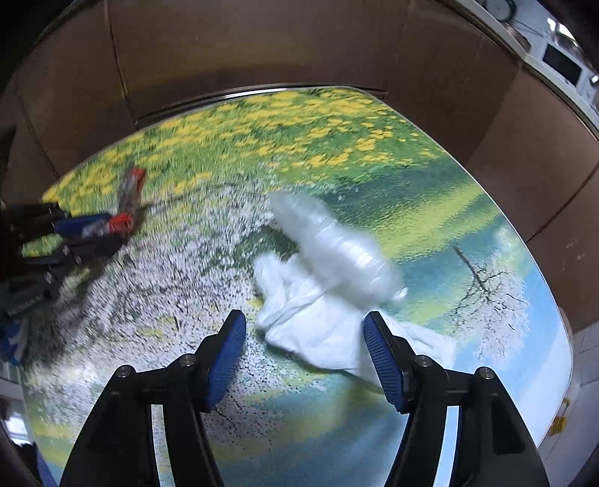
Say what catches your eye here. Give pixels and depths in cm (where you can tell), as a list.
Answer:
- crumpled white tissue [318, 322]: 12.3 cm
- clear plastic bag [337, 244]

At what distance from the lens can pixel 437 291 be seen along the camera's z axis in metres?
0.150

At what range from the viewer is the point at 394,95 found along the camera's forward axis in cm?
44.9

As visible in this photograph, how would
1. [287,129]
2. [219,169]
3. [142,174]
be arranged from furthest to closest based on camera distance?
[287,129]
[219,169]
[142,174]

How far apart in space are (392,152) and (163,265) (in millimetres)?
251

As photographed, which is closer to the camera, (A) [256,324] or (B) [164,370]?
(B) [164,370]

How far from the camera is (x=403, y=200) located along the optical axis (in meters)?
0.191

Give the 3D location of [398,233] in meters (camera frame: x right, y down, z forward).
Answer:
(0.074, -0.018, 0.172)

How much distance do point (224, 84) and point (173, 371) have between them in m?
0.458

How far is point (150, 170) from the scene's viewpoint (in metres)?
0.191

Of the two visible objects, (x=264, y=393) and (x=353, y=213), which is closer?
(x=264, y=393)

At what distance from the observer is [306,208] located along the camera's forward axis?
5.05 inches

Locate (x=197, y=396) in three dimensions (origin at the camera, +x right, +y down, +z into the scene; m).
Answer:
(-0.035, 0.046, 0.060)

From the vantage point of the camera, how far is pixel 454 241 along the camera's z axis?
0.573 ft

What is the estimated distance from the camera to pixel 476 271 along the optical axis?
16.2cm

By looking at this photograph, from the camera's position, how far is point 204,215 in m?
0.166

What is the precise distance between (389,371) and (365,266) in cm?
5.6

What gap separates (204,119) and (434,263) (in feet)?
1.014
